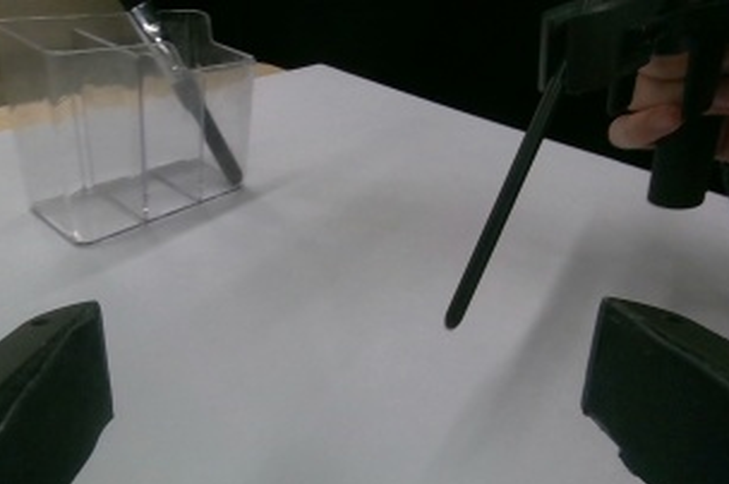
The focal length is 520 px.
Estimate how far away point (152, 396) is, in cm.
20.7
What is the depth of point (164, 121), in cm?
27.7
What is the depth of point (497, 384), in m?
0.237
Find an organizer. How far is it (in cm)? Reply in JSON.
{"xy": [130, 125], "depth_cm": 26.4}
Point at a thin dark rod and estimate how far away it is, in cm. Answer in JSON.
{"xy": [550, 97], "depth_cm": 16.7}
